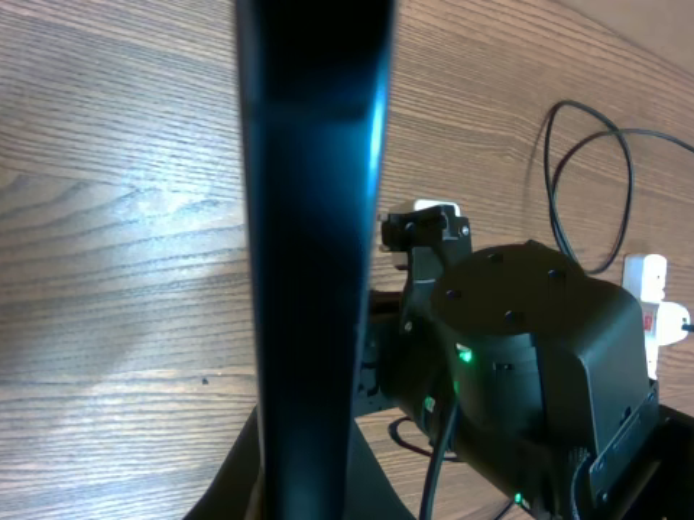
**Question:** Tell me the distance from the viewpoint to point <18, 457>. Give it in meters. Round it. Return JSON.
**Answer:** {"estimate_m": 0.26}

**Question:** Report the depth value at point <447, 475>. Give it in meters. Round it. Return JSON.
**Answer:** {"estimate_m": 0.47}

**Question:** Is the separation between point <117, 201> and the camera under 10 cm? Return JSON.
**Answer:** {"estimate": false}

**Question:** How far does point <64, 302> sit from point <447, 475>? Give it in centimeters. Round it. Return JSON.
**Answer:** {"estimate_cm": 39}

